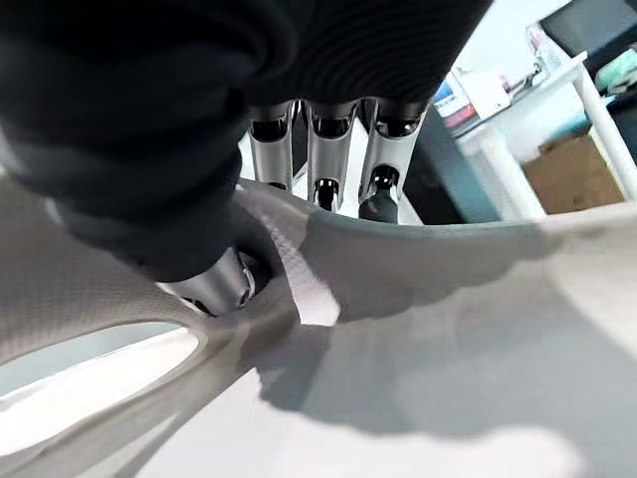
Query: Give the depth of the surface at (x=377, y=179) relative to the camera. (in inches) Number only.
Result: 5.0
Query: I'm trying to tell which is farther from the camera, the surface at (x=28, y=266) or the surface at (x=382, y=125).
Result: surface at (x=382, y=125)
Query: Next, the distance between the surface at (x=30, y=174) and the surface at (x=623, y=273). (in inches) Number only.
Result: 5.8
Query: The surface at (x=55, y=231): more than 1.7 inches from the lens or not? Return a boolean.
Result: True
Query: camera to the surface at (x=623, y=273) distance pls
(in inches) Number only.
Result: 3.7
